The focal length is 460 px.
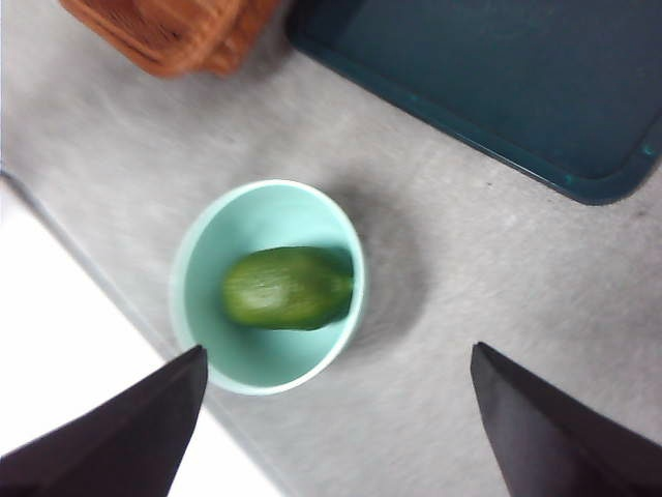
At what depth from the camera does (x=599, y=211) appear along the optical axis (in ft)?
0.84

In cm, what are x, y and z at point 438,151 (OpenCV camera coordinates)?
(6.3, -6.1, 29.7)

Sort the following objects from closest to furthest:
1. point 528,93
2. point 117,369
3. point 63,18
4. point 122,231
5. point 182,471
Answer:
1. point 528,93
2. point 182,471
3. point 117,369
4. point 122,231
5. point 63,18

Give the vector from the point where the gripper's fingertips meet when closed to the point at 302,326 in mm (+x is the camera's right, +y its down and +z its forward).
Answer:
(-22, 17, 148)

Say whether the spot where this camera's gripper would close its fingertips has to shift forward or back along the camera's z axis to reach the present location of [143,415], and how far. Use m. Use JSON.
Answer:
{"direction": "back", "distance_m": 0.034}

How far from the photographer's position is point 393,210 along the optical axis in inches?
11.87

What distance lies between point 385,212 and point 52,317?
0.30 metres

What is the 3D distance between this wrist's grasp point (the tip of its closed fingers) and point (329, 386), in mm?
185

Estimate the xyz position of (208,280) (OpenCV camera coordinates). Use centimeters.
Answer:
(-8.5, 2.1, 30.2)

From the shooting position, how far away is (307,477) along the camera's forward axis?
0.29 metres

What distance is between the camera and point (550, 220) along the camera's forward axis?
0.872 feet

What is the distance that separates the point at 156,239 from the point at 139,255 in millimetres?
20

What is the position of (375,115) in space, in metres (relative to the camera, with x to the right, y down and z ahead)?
(0.025, -0.090, 0.318)

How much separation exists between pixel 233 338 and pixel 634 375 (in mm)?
225

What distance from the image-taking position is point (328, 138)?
0.33 m

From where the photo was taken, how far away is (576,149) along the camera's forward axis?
264 mm

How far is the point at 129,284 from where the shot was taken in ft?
1.22

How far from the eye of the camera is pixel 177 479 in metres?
0.33

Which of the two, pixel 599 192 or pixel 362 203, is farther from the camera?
pixel 362 203

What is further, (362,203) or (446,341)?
(362,203)

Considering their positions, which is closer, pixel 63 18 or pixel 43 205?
pixel 43 205

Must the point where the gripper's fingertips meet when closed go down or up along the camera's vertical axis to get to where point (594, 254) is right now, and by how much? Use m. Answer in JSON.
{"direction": "up", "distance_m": 0.026}

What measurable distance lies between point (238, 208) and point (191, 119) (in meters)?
0.13

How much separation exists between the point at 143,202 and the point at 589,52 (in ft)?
1.09

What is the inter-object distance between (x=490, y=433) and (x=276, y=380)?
0.17 meters

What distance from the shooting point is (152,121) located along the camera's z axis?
0.39 m

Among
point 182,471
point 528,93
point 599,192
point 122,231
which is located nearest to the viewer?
point 599,192
